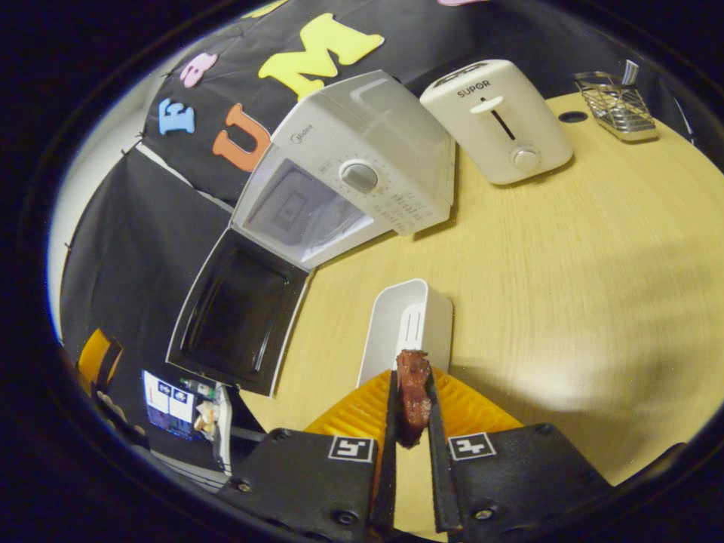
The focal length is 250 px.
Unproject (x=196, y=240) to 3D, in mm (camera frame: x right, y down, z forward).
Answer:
(-750, -157, 878)

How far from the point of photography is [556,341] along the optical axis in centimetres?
12.4

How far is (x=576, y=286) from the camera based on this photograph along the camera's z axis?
130 mm

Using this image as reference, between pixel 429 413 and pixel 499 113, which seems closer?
pixel 429 413

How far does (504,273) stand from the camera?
19.3 centimetres

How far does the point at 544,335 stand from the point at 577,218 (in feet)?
0.434

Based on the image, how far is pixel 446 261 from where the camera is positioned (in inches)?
10.35

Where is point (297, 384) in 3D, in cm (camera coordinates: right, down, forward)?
(-12.6, 23.0, 38.4)

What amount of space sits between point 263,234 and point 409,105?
0.392 meters

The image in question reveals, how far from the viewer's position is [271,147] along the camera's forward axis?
10.20 inches

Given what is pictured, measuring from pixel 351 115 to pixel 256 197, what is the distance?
0.243 meters

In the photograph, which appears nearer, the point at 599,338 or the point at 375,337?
the point at 599,338

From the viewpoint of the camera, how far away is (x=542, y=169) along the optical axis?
0.615ft

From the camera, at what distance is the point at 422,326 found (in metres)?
0.170

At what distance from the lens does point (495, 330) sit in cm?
17.2

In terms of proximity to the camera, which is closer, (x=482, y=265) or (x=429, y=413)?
(x=429, y=413)

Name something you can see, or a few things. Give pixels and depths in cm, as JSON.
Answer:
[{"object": "microwave oven", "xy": [359, 166], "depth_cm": 23.1}, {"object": "white rectangular container", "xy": [406, 324], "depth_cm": 23.2}]

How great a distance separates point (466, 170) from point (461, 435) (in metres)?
0.388
